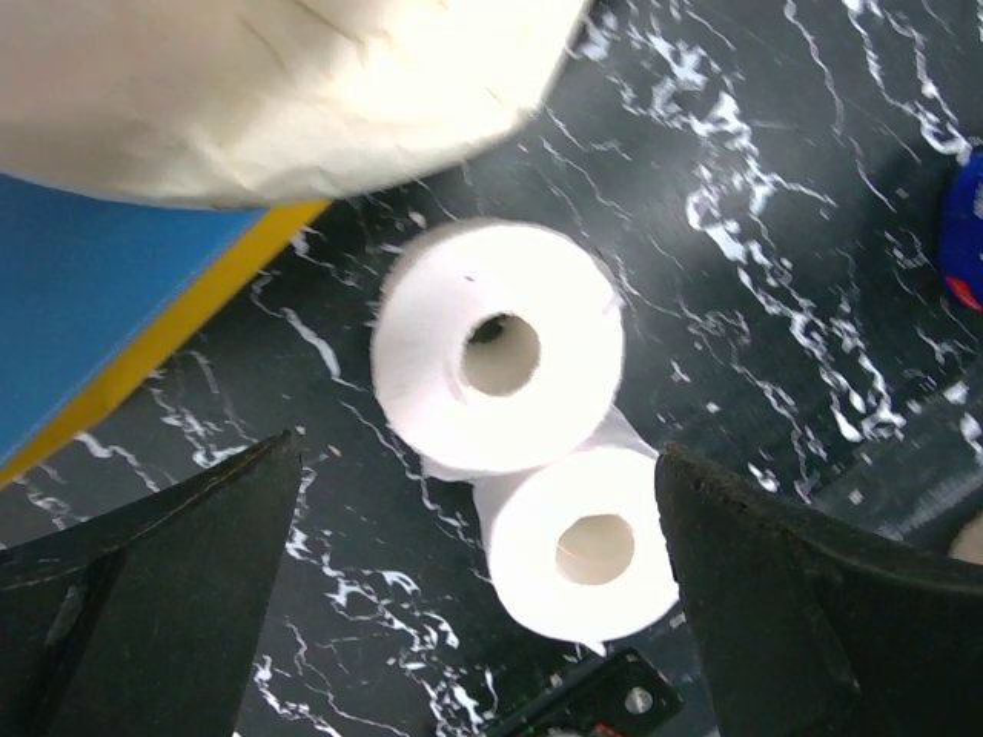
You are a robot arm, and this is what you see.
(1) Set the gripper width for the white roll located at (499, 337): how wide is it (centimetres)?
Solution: 10.7
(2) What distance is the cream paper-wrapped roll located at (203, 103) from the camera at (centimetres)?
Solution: 7.5
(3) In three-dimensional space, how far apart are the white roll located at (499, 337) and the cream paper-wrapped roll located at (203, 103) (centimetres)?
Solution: 21.7
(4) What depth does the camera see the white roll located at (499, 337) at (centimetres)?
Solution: 28.6
